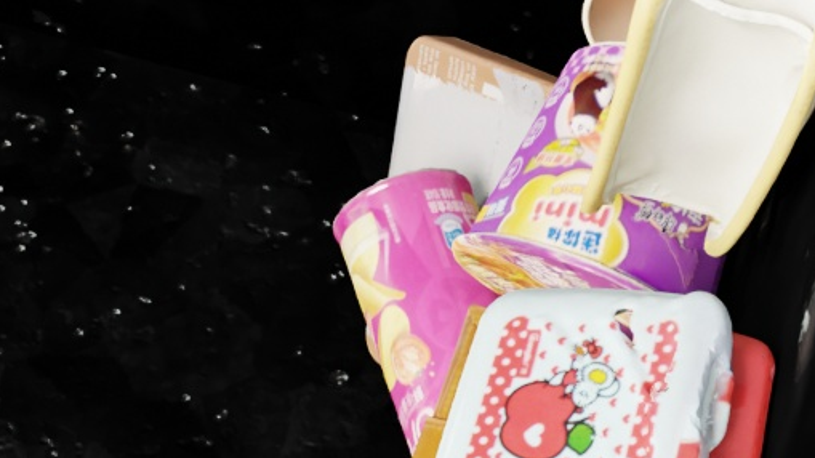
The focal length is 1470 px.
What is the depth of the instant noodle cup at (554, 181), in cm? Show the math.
Edges: (454, 259), (721, 261)
True size ~ 10.8 cm
Size in pixels = sqrt((721 - 454)**2 + (261 - 259)**2) = 267 px
Depth = focal length * true size / size in pixels = 1470 * 10.8 / 267 = 59.5 cm
